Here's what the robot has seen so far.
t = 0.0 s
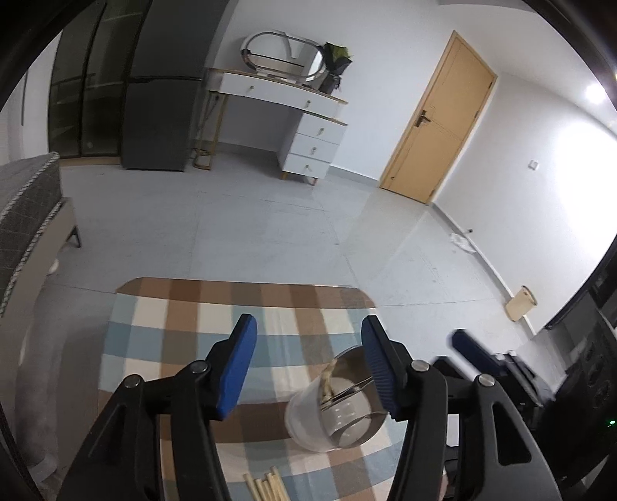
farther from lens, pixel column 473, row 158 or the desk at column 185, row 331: pixel column 473, row 158
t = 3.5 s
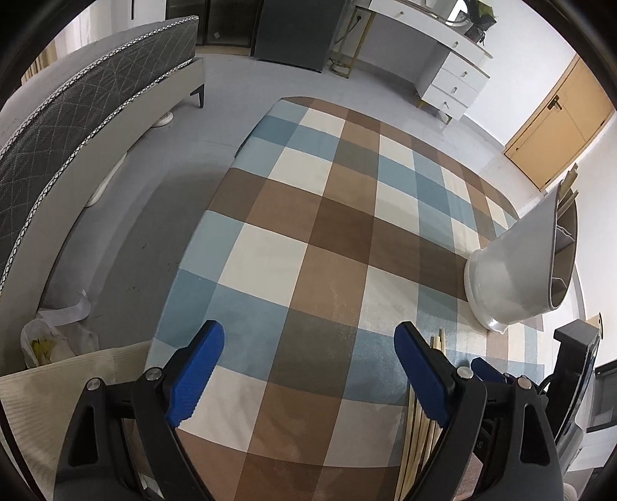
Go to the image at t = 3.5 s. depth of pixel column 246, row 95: 871 millimeters
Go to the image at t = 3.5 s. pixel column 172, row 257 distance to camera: 517 millimeters
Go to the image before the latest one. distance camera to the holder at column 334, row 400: 222 millimeters
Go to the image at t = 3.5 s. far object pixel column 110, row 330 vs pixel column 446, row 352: pixel column 110, row 330
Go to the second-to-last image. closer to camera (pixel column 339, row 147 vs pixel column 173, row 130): pixel column 173, row 130
